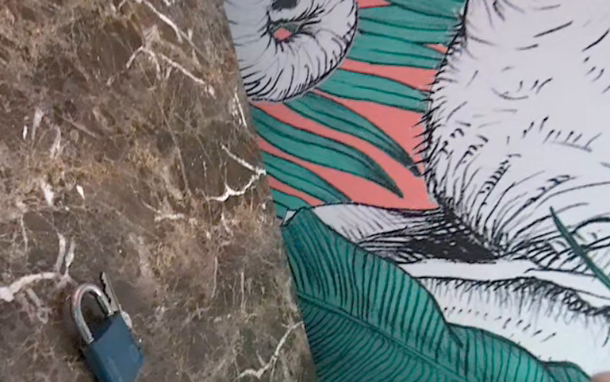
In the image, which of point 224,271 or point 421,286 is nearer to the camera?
point 224,271

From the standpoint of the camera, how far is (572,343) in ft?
2.137

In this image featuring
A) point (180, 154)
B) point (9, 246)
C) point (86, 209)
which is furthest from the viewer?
point (180, 154)

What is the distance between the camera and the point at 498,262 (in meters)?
0.673

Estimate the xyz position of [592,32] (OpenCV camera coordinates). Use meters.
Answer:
(0.271, -0.138, 0.660)

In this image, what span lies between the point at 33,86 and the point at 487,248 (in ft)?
1.736

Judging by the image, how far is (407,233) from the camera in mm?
701

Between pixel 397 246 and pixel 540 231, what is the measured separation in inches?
5.66

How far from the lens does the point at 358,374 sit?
0.709 metres

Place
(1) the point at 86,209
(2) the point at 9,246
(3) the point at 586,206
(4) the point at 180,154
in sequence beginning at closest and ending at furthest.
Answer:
1. (2) the point at 9,246
2. (1) the point at 86,209
3. (4) the point at 180,154
4. (3) the point at 586,206

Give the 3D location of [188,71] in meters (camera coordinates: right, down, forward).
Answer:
(-0.117, -0.108, 0.534)

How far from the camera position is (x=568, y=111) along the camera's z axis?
662mm

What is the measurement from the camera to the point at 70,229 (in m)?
0.302

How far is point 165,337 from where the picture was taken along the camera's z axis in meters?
0.366

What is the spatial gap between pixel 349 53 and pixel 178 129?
313 mm

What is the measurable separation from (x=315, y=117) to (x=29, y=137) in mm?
476

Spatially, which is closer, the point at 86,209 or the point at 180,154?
the point at 86,209

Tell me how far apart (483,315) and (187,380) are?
0.411m

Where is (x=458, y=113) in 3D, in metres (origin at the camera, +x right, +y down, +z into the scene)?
(0.160, -0.074, 0.690)

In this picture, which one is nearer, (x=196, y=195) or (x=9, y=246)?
(x=9, y=246)

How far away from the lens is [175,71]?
0.505 meters

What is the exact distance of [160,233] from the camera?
0.402 metres

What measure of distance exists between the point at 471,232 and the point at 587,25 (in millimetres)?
215
